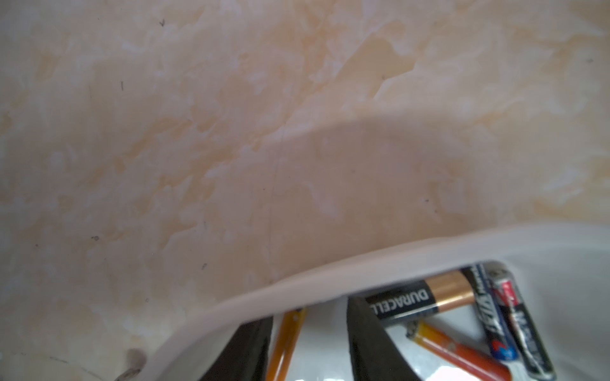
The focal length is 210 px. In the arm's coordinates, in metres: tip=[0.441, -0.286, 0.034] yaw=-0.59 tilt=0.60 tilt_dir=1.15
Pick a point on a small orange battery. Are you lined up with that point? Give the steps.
Small orange battery: at (479, 364)
Where the gripper would land if it went straight down: (310, 295)
Gap right in the image ≈ 0.074 m
Gap up in the image ≈ -0.023 m
Image right, in the arm's axes = (cos(yaw), sin(yaw)) = (cos(-0.59), sin(-0.59)) = (0.831, -0.556)
Image up, in the arm's axes = (-sin(yaw), cos(yaw)) = (0.556, 0.831)
Move = gap right * image right + gap up * image up = 0.074 * (0.831, -0.556) + (-0.023) * (0.556, 0.831) = (0.049, -0.060) m
Target = tip + move = (0.441, -0.286) + (0.049, -0.060) = (0.490, -0.346) m
Length of the move = sqrt(0.049^2 + (-0.060)^2) = 0.077 m
Lined up (within 0.02 m)? 0.077 >= 0.02, so no
